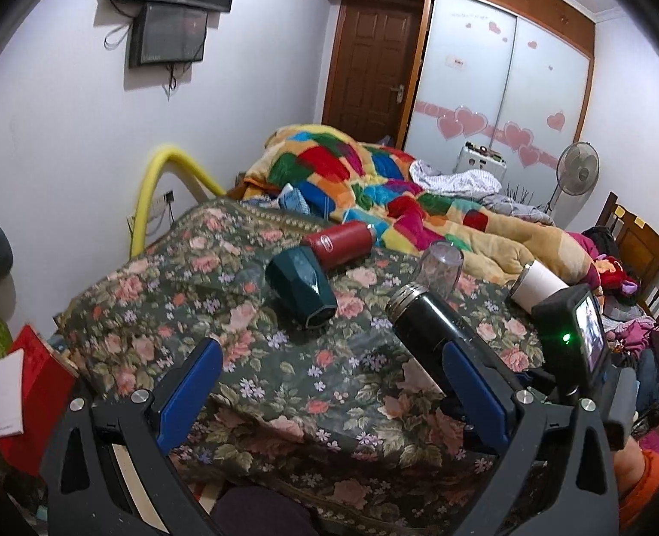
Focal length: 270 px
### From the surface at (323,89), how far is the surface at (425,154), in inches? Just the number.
54.8

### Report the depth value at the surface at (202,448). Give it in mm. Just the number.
237

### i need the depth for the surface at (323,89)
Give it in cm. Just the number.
239.1

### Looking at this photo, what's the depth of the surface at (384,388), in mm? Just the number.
266

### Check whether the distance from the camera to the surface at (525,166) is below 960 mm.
no

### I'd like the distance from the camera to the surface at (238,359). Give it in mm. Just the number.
276

